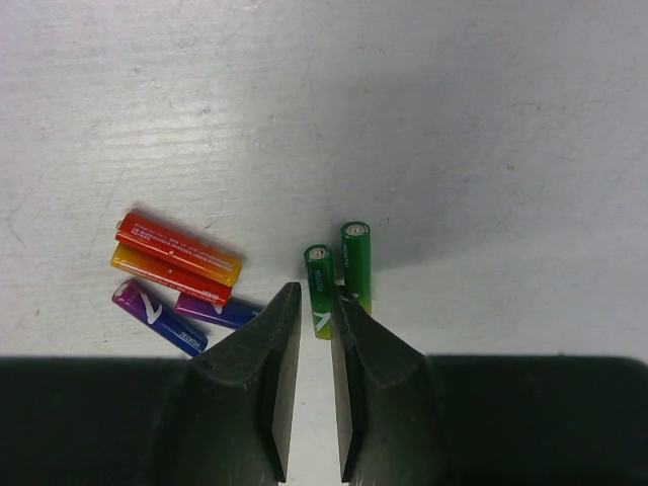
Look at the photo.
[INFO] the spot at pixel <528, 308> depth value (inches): 7
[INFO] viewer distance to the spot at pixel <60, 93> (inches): 4
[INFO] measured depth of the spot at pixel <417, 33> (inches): 4
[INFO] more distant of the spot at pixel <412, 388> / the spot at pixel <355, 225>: spot at pixel <355, 225>
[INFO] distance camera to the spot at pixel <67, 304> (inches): 6
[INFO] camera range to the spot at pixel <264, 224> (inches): 6
